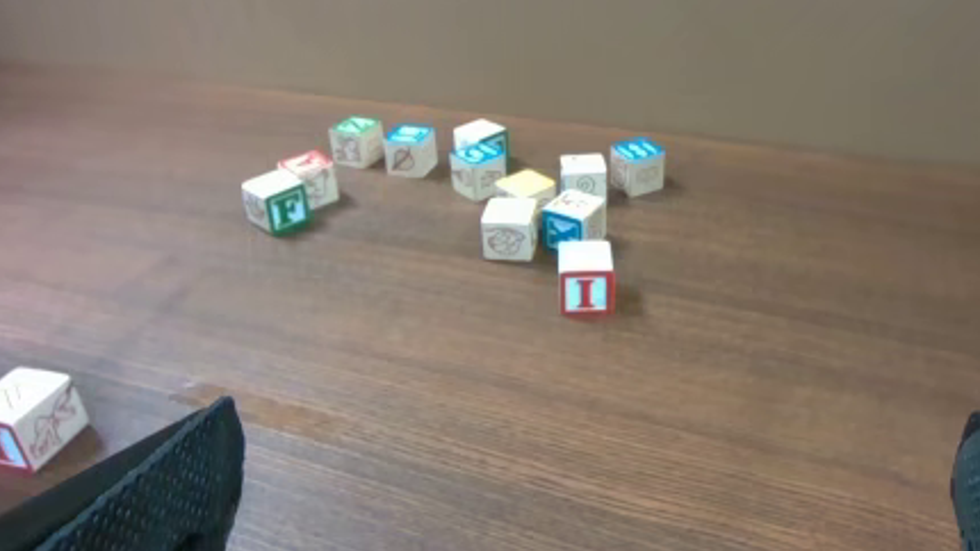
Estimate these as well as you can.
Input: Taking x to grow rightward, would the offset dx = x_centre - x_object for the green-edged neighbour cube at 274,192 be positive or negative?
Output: positive
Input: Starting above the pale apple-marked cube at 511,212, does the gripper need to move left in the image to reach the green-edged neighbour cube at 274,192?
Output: yes
